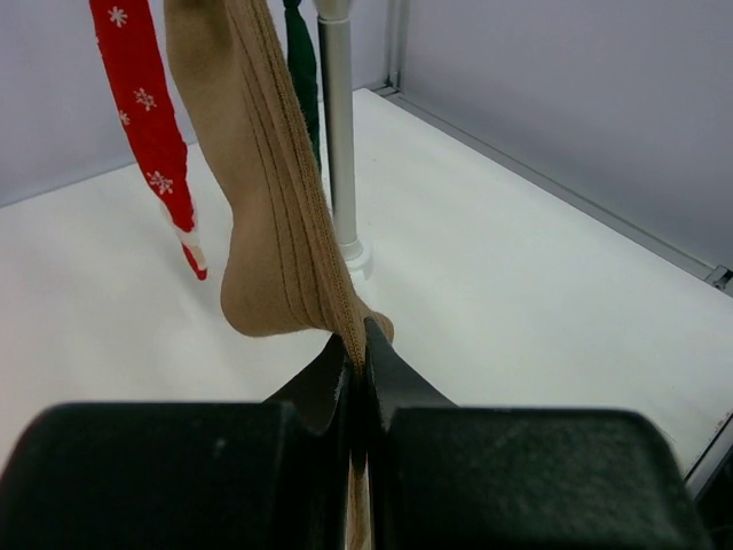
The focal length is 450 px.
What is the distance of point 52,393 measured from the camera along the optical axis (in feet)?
1.26

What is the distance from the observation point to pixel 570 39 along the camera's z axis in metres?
0.60

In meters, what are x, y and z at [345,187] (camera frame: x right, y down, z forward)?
(-0.020, -0.082, 0.409)

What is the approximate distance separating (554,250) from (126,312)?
1.558 feet

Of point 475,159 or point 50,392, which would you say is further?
point 475,159

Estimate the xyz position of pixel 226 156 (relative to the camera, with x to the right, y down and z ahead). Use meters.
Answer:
(-0.045, -0.039, 0.143)

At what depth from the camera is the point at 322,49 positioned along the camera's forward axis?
1.062 ft

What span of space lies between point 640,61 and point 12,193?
818 mm

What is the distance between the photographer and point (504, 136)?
0.75 meters

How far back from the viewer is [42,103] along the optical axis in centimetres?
55.1

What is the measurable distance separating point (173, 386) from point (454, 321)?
0.27 metres

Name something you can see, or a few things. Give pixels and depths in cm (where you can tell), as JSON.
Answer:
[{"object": "dark green sock", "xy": [302, 70]}, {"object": "red snowflake sock", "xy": [143, 103], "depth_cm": 27.2}, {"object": "tan sock", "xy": [269, 172], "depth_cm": 12.0}]

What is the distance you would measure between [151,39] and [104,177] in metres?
0.42

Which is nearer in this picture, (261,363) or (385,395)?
(385,395)

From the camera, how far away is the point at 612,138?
24.10 inches

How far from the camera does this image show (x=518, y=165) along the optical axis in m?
0.72

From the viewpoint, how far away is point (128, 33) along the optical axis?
247mm

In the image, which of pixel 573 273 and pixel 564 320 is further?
pixel 573 273
